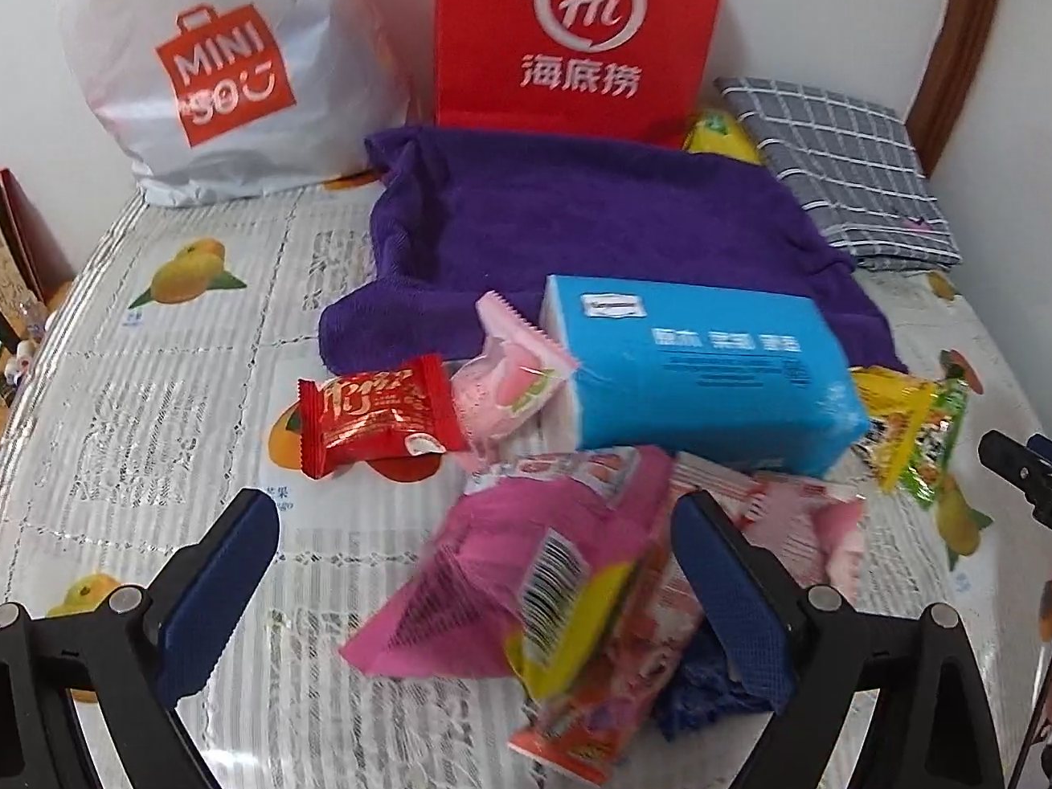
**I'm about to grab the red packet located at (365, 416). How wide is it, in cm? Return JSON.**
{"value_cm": 3.8}

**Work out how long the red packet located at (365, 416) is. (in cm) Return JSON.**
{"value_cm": 6.9}

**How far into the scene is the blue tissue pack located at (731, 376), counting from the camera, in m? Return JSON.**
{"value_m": 0.185}

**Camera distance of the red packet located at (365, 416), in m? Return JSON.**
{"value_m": 0.202}

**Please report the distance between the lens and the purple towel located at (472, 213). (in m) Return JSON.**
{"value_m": 0.347}

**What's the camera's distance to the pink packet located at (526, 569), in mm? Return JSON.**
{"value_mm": 121}

